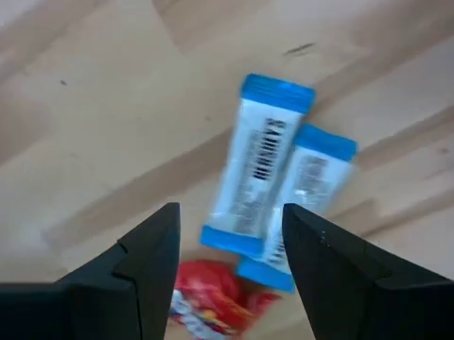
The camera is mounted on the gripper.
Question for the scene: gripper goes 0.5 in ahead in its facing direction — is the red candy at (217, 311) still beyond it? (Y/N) Y
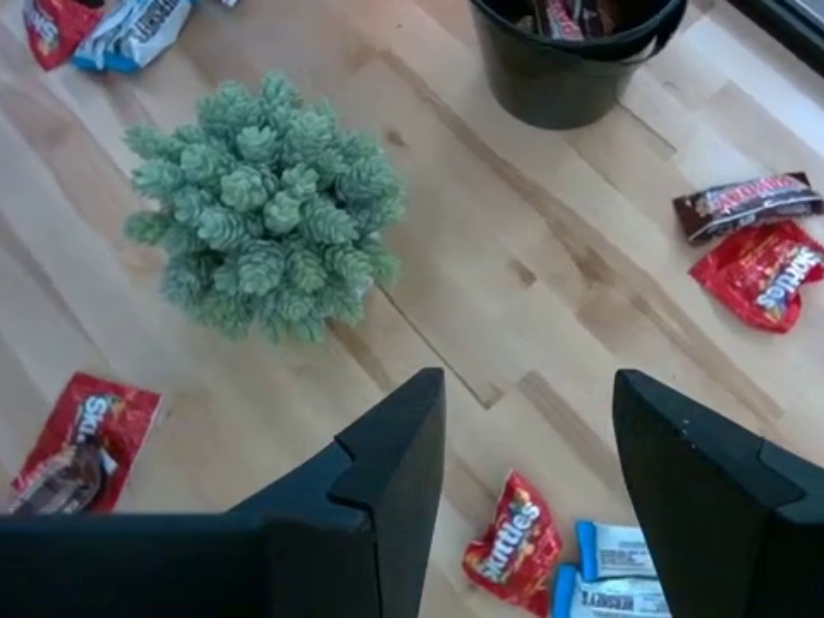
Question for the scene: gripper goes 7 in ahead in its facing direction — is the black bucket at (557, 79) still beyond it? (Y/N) Y
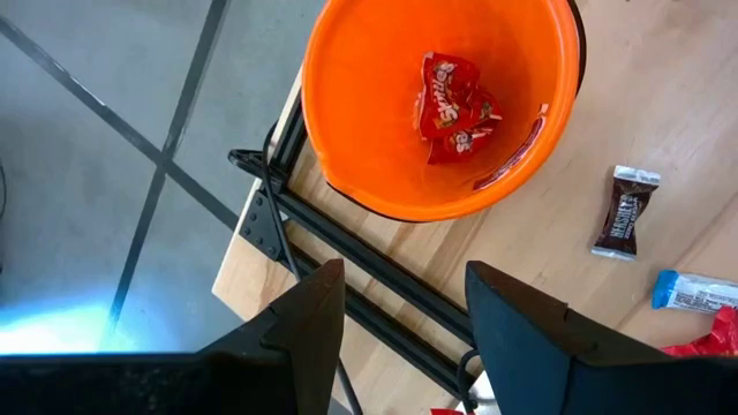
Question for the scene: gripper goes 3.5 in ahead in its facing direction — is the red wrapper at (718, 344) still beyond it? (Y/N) Y
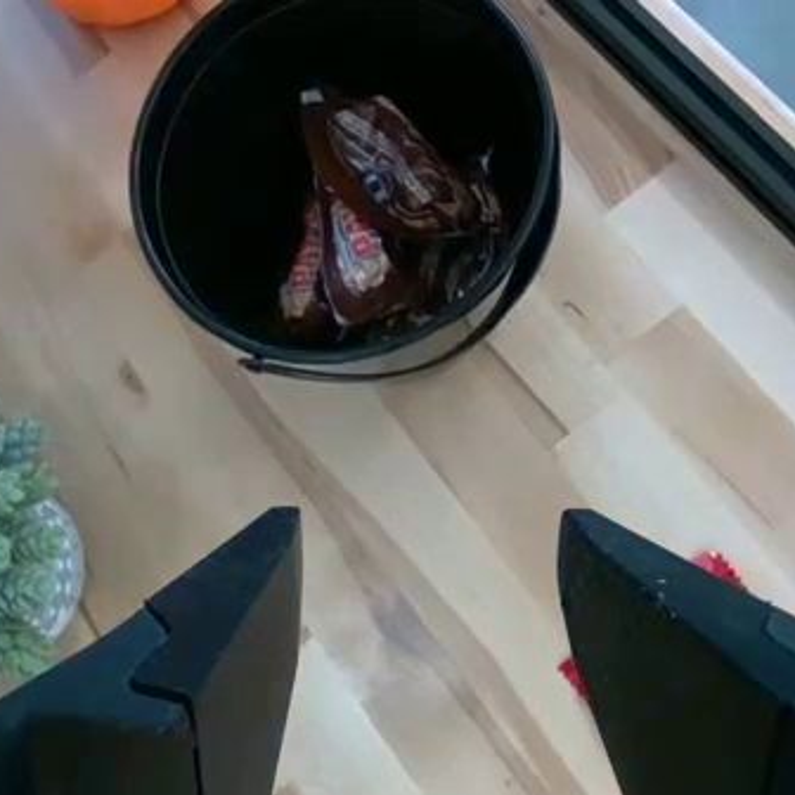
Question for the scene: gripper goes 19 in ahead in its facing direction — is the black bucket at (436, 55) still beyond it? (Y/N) N
